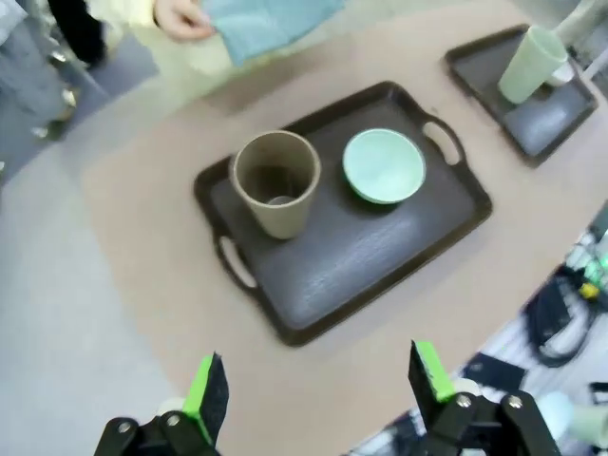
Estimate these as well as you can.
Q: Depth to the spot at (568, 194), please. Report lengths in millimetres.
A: 529
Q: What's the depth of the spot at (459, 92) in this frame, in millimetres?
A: 578
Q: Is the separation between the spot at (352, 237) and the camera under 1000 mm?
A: yes
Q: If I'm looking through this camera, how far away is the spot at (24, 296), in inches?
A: 49.5
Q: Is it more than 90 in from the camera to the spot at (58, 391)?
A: no
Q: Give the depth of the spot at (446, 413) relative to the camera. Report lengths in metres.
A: 0.084
